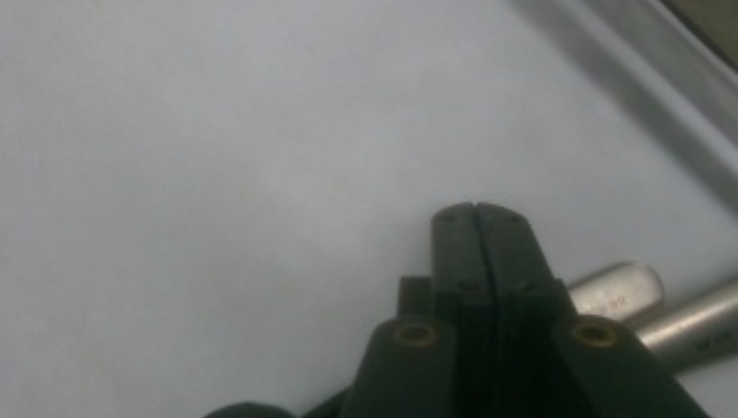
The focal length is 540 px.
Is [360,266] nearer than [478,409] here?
No

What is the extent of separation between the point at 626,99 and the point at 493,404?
73 millimetres

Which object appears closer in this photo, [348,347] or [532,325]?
[532,325]

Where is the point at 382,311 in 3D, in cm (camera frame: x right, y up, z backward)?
(0.3, -2.1, -10.9)

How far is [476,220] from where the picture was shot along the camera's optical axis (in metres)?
0.10

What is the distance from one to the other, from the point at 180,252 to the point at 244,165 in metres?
0.02

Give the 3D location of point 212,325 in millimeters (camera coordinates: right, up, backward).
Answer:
(-31, -24, -112)

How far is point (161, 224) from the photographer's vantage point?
115mm

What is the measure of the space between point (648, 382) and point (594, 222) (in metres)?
0.06

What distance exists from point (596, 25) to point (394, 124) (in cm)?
4.9

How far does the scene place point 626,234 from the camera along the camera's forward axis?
0.11 meters

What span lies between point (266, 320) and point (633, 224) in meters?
0.08

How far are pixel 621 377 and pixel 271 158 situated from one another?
0.08 meters

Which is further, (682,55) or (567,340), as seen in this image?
(682,55)

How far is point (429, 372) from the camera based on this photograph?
6.2cm

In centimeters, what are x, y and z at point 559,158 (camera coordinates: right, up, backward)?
(4.0, 1.1, -11.0)

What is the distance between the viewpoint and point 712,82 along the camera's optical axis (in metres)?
0.11

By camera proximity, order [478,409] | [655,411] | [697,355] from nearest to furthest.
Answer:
[655,411] → [478,409] → [697,355]

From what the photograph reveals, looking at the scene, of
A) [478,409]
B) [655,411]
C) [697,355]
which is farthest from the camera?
[697,355]

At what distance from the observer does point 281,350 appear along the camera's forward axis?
0.11 meters

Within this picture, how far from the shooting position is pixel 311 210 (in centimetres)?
11.3

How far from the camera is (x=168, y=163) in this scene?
0.380ft

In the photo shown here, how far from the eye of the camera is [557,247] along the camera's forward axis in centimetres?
10.8
